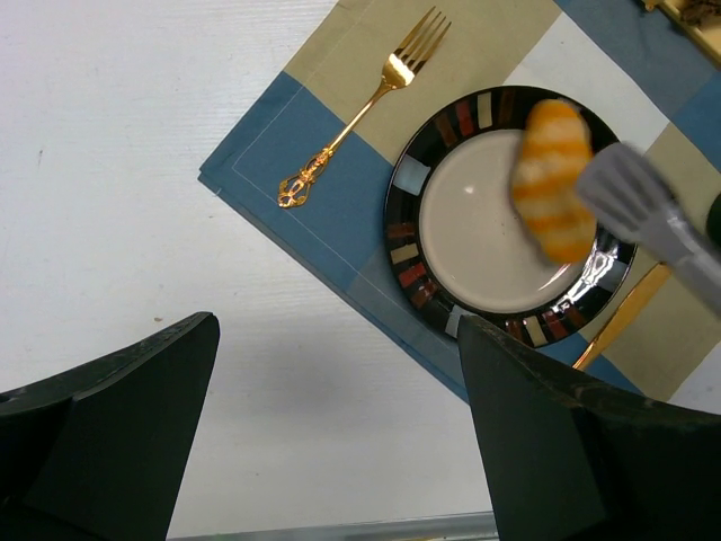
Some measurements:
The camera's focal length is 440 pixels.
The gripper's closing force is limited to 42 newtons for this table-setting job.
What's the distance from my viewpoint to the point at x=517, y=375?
95 millimeters

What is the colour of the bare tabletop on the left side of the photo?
White

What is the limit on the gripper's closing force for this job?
The gripper's closing force is limited to 42 newtons.

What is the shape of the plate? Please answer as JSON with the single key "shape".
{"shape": "round"}

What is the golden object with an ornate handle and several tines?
It is a fork.

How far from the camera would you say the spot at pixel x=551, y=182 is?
351 millimeters

